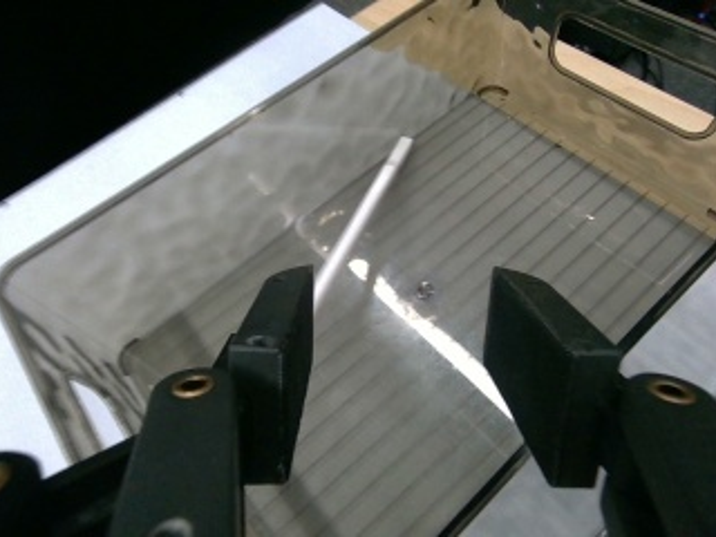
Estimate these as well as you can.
**Could you estimate how far pixel [309, 406] is from the camera? Use inches. Answer in JSON.**
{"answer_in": 8.1}

**Could you estimate how far pixel [30, 229] is from the camera? Use inches. Answer in JSON.**
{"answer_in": 10.7}

**Could you estimate how far pixel [573, 146] is from the camera? Use inches. Answer in JSON.**
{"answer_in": 10.2}

**Could you estimate how far pixel [222, 79] is from the camera? Use inches. Answer in JSON.**
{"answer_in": 12.5}

